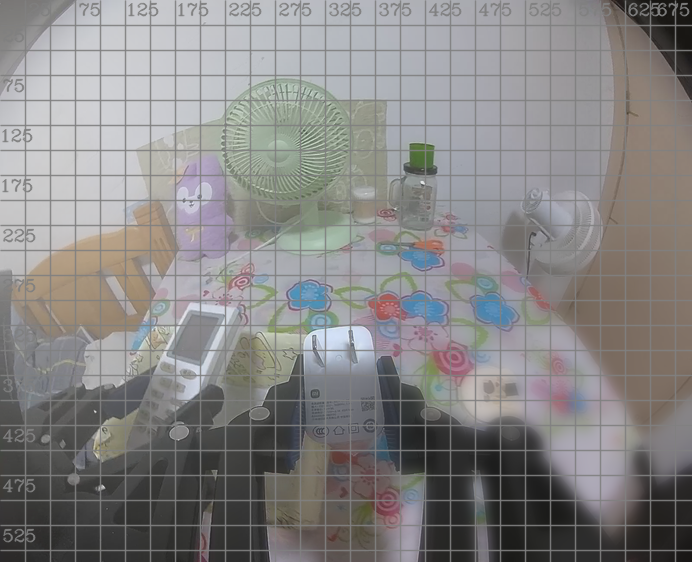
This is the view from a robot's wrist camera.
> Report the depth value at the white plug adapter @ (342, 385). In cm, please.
9.4 cm.
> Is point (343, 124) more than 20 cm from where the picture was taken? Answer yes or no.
Yes.
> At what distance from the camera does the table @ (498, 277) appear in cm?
41.7 cm.
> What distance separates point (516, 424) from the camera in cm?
20.3 cm.
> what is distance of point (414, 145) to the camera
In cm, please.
45.5 cm.
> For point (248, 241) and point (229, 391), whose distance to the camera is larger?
Point (248, 241).
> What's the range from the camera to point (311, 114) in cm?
31.2 cm.
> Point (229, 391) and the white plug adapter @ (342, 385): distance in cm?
21.8 cm.
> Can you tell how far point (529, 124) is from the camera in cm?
53.2 cm.
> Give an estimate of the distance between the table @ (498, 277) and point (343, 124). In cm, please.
36.0 cm.
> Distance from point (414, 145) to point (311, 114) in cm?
23.7 cm.
